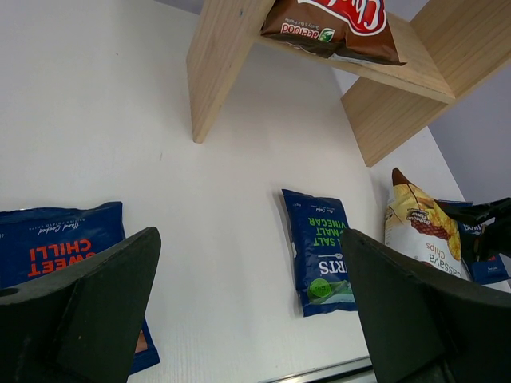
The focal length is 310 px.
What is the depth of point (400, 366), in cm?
9.1
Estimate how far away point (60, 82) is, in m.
0.449
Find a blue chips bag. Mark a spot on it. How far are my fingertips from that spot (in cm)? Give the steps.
Where the fingertips would meet: at (252, 234), depth ≈ 14.9 cm
Blue chips bag: at (318, 219), depth ≈ 50.0 cm
Ahead = object depth - fingertip depth = 50.0 - 14.9 = 35.1 cm
Right of the fingertips ≈ 10.0 cm
Down from the fingertips ≈ 2.0 cm
Straight-line distance = sqrt(ahead^2 + right^2 + down^2) = sqrt(35.1^2 + 10.0^2 + 2.0^2) = 36.6 cm
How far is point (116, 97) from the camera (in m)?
0.480
